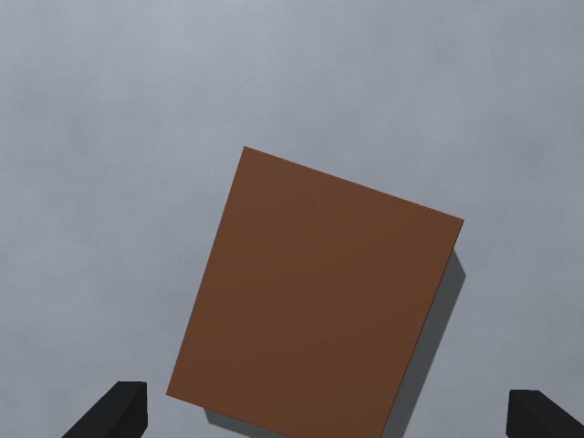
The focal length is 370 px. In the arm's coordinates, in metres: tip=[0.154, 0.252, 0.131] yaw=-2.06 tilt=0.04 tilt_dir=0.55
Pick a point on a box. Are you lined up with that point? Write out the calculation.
Box: pixel (310, 301)
Going straight down, the gripper lands at: (318, 322)
Offset right in the image ≈ -0.004 m
Offset up in the image ≈ 0.009 m
Image right, in the arm's axes = (cos(yaw), sin(yaw)) = (cos(-2.06), sin(-2.06)) = (-0.470, -0.883)
Image up, in the arm's axes = (-sin(yaw), cos(yaw)) = (0.883, -0.470)
Move = offset right × image right + offset up × image up = -0.004 × (-0.470, -0.883) + 0.009 × (0.883, -0.470) = (0.010, -0.001) m
Target = tip + move = (0.154, 0.252) + (0.010, -0.001) = (0.164, 0.251) m
Length of the move = √(0.010² + (-0.001)²) = 0.010 m
Lined up (within 0.02 m)? 0.010 < 0.02, so yes
